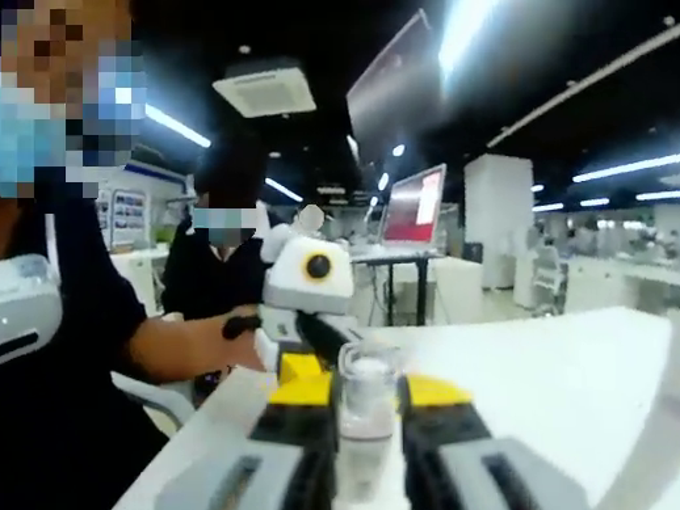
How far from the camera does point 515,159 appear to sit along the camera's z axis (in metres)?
4.231

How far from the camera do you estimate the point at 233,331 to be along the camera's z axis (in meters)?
0.226

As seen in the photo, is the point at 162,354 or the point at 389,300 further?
the point at 389,300

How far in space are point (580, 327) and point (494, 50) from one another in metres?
2.625

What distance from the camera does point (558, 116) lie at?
2.521m

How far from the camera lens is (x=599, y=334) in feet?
1.419

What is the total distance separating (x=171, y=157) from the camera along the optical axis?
4780 mm

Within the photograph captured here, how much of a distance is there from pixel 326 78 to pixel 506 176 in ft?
12.079

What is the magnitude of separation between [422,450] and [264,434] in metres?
0.049

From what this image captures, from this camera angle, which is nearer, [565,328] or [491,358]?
[491,358]

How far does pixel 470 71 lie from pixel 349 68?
1.302m

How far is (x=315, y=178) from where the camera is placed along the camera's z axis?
567.7cm

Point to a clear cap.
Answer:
[368,400]

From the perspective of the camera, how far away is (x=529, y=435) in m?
0.222

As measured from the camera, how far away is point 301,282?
0.234 meters

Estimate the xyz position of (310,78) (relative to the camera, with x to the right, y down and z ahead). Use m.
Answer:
(-0.366, -1.892, 2.508)

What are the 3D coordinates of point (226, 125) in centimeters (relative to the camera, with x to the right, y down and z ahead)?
(-175.6, -193.8, 358.4)

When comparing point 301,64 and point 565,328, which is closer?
point 565,328
